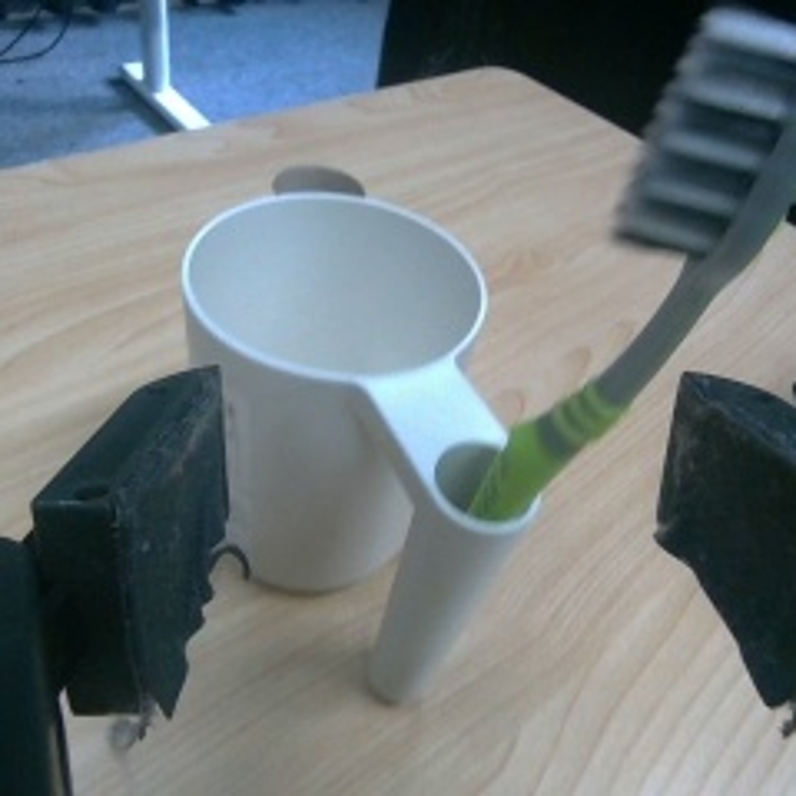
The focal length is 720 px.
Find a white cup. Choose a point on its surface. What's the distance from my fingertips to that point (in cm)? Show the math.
Where the fingertips would meet: pixel (442, 446), depth ~ 11.4 cm
White cup: pixel (316, 379), depth ~ 15.4 cm
Ahead = object depth - fingertip depth = 15.4 - 11.4 = 4.0 cm
Right of the fingertips ~ -2.3 cm
Down from the fingertips ~ -1.2 cm
Distance = sqrt(ahead**2 + right**2 + down**2) = sqrt(4.0**2 + (-2.3)**2 + (-1.2)**2) = 4.8 cm
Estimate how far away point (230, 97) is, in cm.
173.3
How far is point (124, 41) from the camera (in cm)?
186.6
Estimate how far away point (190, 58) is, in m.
1.855
